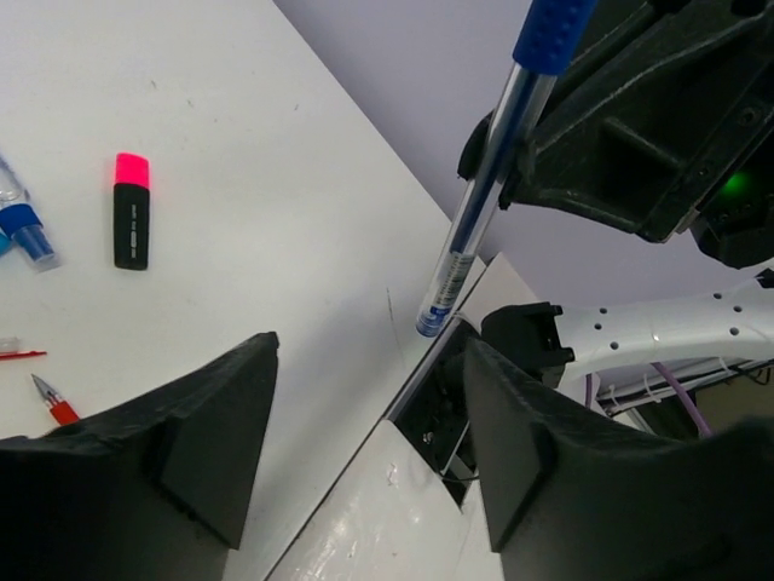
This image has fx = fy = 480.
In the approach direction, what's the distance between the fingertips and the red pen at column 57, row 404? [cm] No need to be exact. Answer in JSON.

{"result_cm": 5}

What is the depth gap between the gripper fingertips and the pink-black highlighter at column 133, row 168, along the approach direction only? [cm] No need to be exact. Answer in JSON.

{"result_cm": 25}

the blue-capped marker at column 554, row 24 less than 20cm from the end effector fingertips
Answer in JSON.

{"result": true}

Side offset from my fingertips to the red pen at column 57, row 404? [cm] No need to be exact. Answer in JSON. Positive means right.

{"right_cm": -20}

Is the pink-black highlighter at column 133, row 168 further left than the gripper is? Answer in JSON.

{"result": true}

